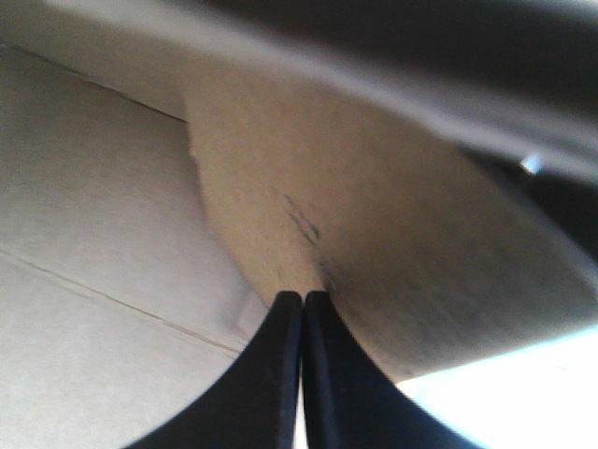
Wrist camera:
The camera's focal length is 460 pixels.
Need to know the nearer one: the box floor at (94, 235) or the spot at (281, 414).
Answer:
The spot at (281, 414).
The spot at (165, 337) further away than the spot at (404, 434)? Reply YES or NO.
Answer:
YES.
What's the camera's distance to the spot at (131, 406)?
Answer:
Approx. 0.228 m.
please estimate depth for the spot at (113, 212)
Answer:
Approx. 0.258 m.
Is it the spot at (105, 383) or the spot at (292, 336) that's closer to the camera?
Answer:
The spot at (292, 336).
